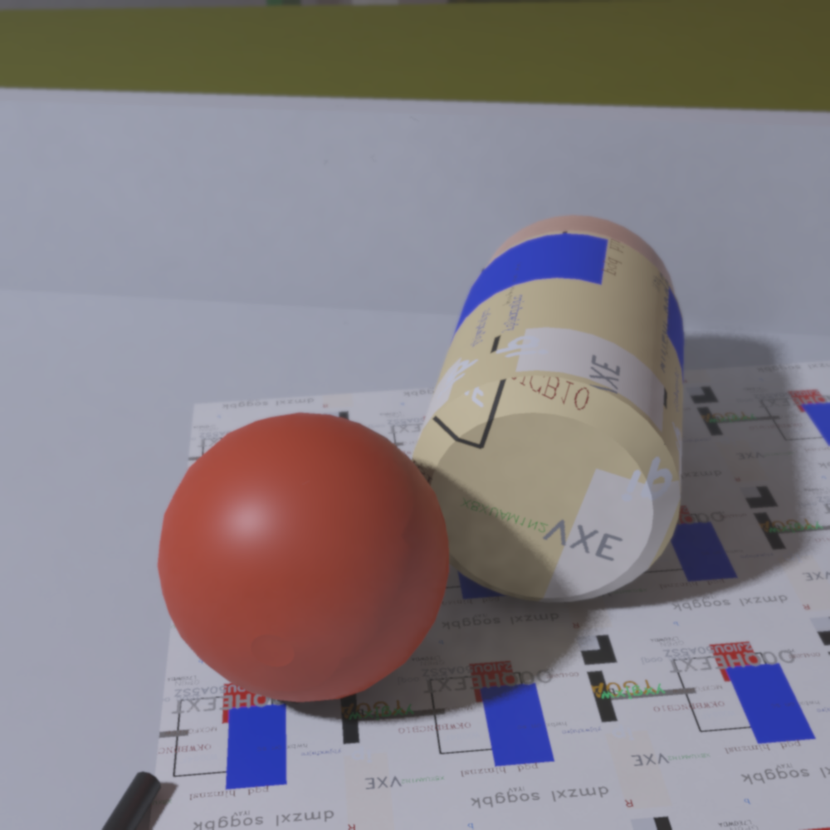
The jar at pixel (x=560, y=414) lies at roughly 29.6 cm from the camera.
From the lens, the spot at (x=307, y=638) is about 27.0 cm away.
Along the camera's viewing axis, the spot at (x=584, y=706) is 29.9 cm out.
